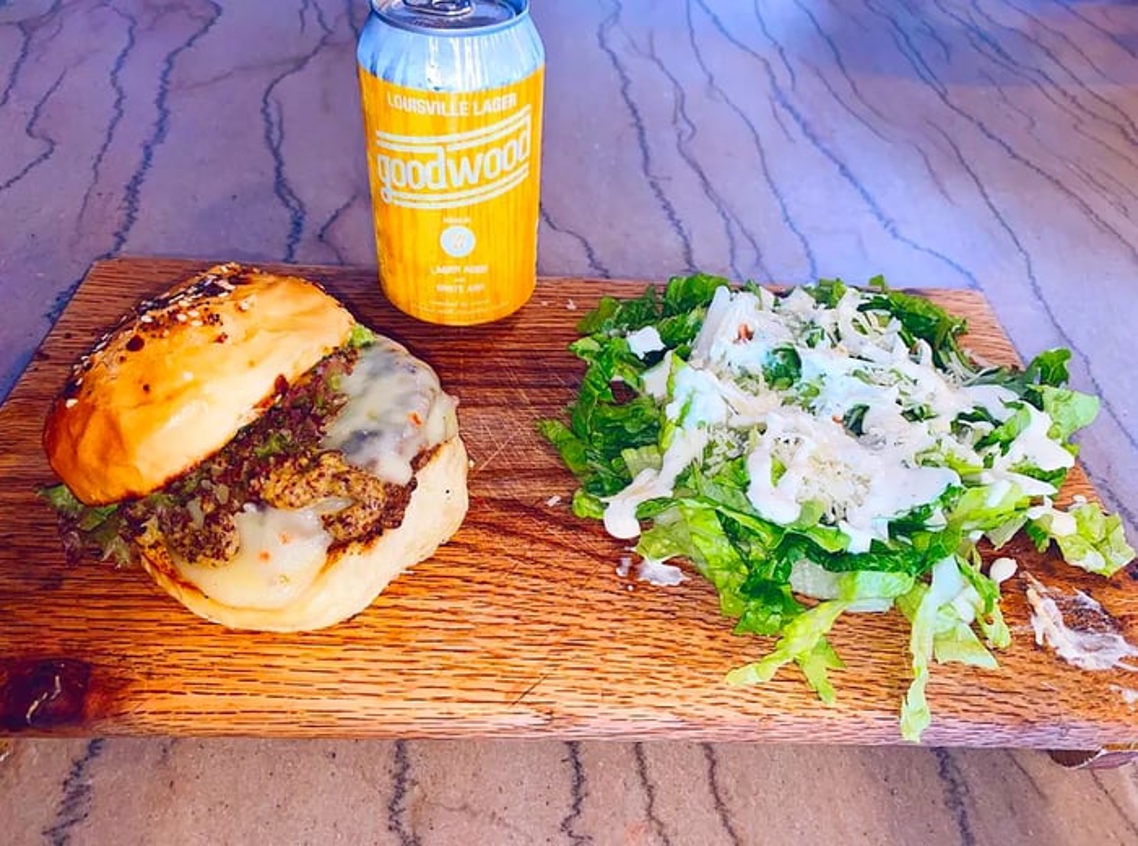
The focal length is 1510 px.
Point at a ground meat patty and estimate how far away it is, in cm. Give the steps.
Location: (275, 477)
Edge pixels: (132, 529), (425, 454)
Apparent span = √((425 - 132)² + (529 - 454)²) = 302 px
Physical span ≈ 9.5 cm
Depth = focal length × physical span / apparent span = 1510 × 9.5 / 302 = 47.5 cm
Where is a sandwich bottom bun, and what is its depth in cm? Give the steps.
Location: (342, 565)
Edge pixels: (199, 614), (465, 506)
Apparent span = √((465 - 199)² + (614 - 506)²) = 287 px
Physical span ≈ 9.1 cm
Depth = focal length × physical span / apparent span = 1510 × 9.1 / 287 = 47.9 cm
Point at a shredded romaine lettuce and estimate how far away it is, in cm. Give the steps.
Location: (828, 461)
Edge pixels: (584, 388), (1130, 558)
Apparent span = √((1130 - 584)² + (558 - 388)²) = 572 px
Physical span ≈ 19.6 cm
Depth = focal length × physical span / apparent span = 1510 × 19.6 / 572 = 51.7 cm
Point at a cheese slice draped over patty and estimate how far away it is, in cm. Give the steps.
Location: (364, 441)
Edge pixels: (225, 604), (430, 370)
Apparent span = √((430 - 225)² + (604 - 370)²) = 311 px
Physical span ≈ 10.0 cm
Depth = focal length × physical span / apparent span = 1510 × 10.0 / 311 = 48.6 cm
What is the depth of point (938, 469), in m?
0.498
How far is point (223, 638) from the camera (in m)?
0.480
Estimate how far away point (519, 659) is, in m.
0.481
